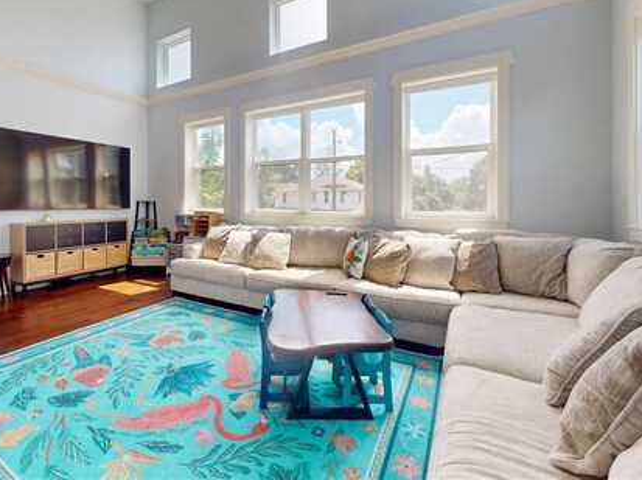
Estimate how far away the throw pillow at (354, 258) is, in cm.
318.0
